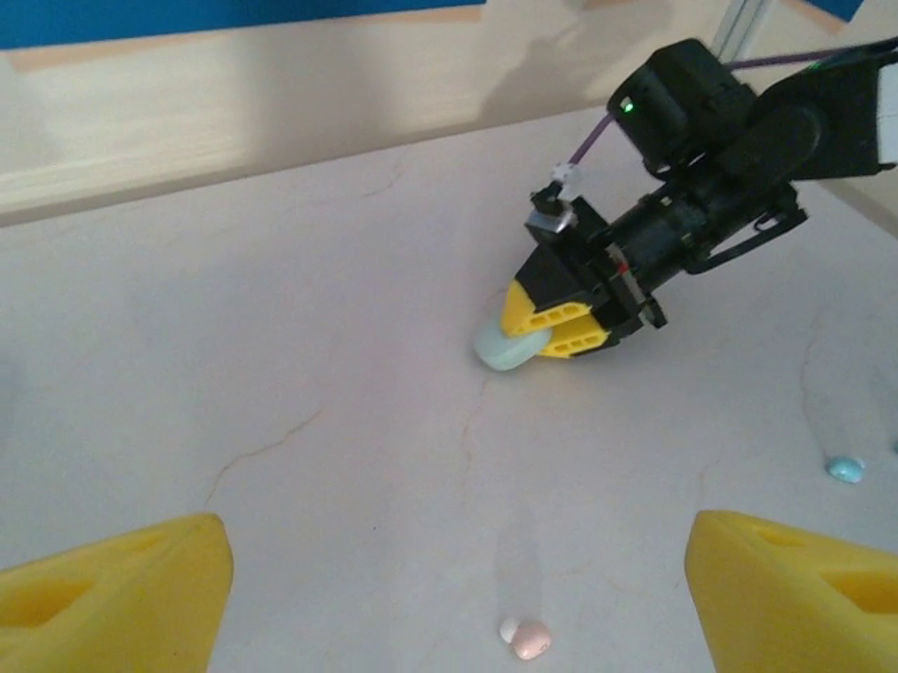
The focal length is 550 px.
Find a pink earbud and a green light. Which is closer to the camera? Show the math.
Pink earbud: at (532, 641), depth ≈ 29.5 cm
Green light: at (625, 103), depth ≈ 37.7 cm
Comparison: 29.5 < 37.7
Closer: pink earbud
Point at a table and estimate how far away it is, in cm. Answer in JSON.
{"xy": [282, 352], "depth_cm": 41.1}
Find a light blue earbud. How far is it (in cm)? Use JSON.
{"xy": [842, 470], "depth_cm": 38.8}
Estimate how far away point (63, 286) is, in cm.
42.9
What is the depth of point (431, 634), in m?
0.30
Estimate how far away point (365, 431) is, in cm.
37.8
